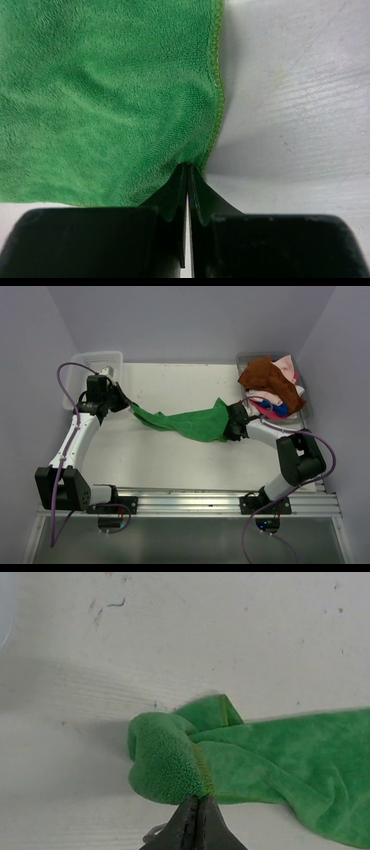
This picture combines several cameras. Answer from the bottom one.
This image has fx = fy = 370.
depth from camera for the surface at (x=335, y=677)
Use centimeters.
Roughly 41.5 cm.
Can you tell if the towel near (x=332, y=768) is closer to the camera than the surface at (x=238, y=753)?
no
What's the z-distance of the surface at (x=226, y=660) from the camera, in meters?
Roughly 0.365 m.
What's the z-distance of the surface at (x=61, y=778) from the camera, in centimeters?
About 30.5 cm.
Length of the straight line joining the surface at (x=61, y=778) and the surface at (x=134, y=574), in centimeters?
Somewhere around 18.2 cm.
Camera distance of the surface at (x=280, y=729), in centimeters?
37.4 cm from the camera.
